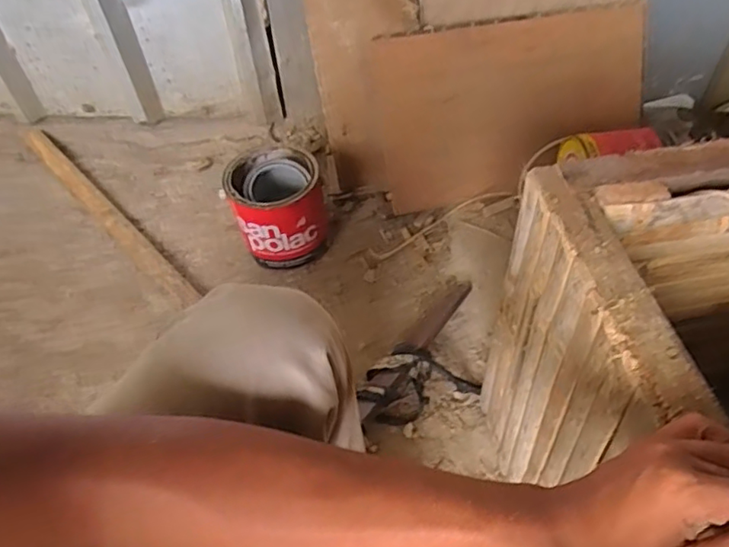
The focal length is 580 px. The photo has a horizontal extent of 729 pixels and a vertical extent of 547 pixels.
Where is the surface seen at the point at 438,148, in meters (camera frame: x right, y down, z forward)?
(0.135, -0.225, 1.044)

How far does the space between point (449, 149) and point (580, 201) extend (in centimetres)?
60.0

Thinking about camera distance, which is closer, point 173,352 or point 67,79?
point 173,352

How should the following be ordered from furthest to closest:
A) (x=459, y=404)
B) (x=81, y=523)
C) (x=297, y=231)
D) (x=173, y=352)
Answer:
(x=297, y=231), (x=459, y=404), (x=173, y=352), (x=81, y=523)

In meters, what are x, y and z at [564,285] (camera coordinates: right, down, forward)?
(0.160, 0.009, 0.451)

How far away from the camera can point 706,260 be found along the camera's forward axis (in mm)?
534

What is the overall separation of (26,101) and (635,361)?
1336 millimetres

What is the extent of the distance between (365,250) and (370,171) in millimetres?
158

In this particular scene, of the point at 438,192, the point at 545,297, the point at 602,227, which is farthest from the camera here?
the point at 438,192

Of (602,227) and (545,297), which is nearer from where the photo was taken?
(602,227)

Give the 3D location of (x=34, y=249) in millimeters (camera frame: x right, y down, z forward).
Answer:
(-581, -42, 1097)

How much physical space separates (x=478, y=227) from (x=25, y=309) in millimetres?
769

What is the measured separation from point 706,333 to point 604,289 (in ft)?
1.04

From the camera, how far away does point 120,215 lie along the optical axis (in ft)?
3.65

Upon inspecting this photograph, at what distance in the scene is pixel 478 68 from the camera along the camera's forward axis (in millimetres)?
957

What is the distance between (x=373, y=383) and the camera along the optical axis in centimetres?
84.1

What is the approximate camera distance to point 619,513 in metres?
0.28

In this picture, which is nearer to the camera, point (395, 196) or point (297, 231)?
point (297, 231)

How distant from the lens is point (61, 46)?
3.932ft

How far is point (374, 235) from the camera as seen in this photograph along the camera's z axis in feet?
3.46

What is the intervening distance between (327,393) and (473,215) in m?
0.74

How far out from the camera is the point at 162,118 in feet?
4.20

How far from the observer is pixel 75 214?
1.14 m
